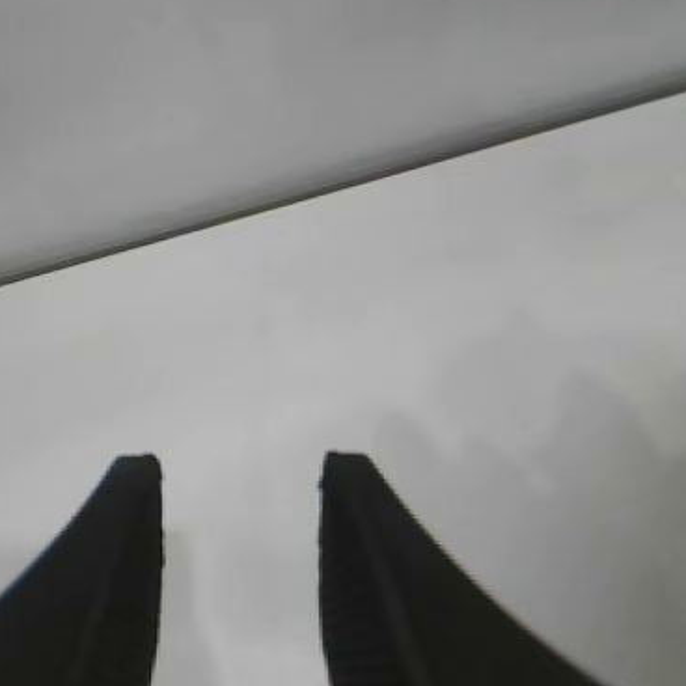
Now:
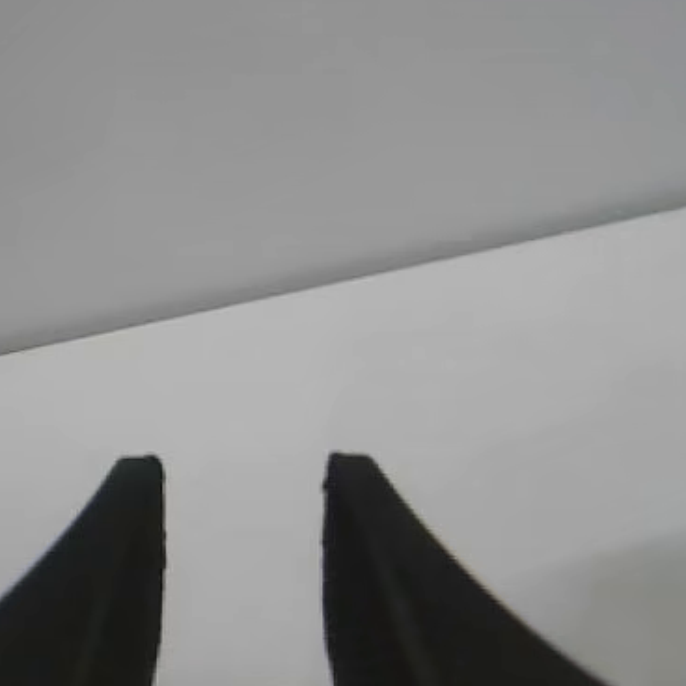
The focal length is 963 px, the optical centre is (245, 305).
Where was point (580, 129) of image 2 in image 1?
out of view
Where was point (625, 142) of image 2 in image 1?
[640, 9]
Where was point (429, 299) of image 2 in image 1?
[363, 248]
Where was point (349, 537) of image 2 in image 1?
on the gripper
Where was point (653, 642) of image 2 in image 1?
out of view
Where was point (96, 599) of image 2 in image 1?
on the gripper
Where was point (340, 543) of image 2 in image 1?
on the gripper
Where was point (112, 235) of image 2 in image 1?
out of view
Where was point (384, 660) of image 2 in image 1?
on the gripper
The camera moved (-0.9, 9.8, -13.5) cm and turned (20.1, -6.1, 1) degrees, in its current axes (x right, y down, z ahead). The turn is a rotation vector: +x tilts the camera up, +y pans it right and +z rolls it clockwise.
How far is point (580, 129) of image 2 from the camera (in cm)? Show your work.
Match in image 1: out of view, so can't triangulate
Estimated depth ≈ 47.9 cm
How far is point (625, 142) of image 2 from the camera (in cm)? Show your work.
Match in image 1: (640, 9)
Lens distortion: small
Corrected for the turn = (640, 9) rotated by (-20.1, 6.1, -1) degrees = (742, 343)
Shift in y = 343 − 142 = 201 px
Pixels from centre = 343 − 305 = 38 px
Depth = (focal length × move down − pixels from centre × move ahead) / shift = (963 × 9.8 − 38 × (-13.5)) / 201 = (9437.4 − (-513)) / 201 = 9950.4 / 201 = 49.5 cm
